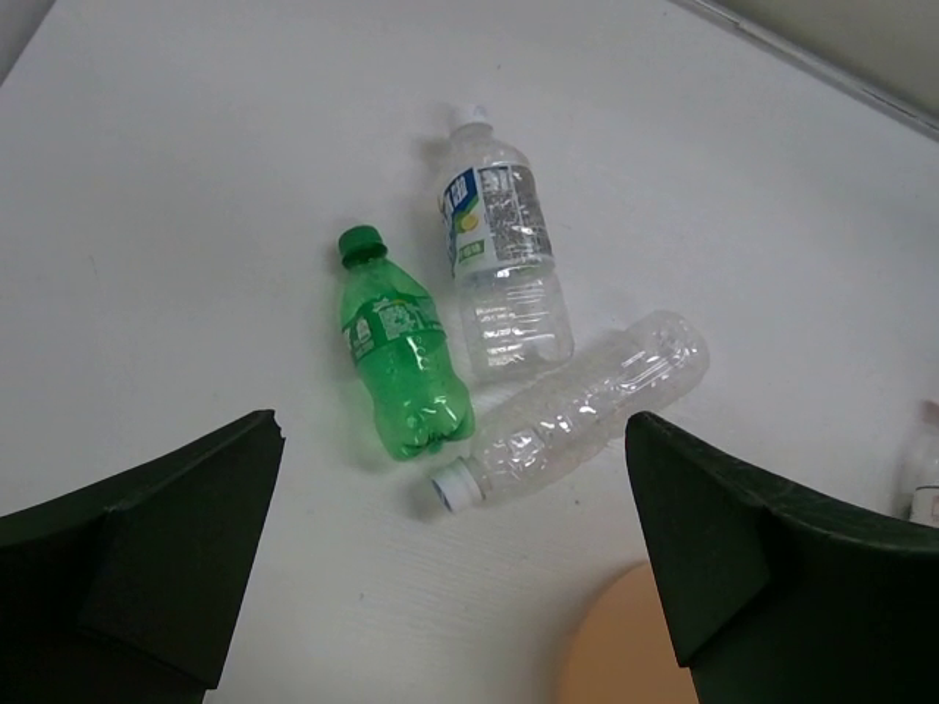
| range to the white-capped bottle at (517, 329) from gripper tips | 0.265 meters |
